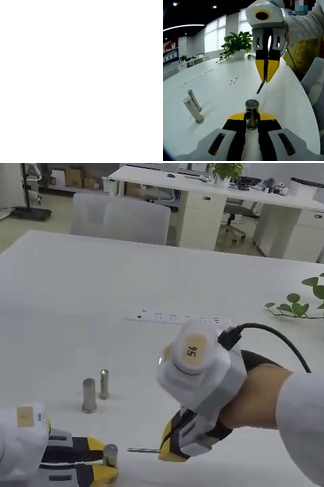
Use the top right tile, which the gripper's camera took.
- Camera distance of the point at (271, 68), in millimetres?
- ~131 millimetres.
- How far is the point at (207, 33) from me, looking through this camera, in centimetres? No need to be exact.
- ~295 centimetres.
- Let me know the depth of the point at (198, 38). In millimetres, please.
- ~3308 millimetres.
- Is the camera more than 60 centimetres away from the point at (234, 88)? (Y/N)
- N.
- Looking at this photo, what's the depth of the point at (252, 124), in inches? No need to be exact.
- ~4 inches.
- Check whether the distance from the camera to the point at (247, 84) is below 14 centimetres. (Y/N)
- N.
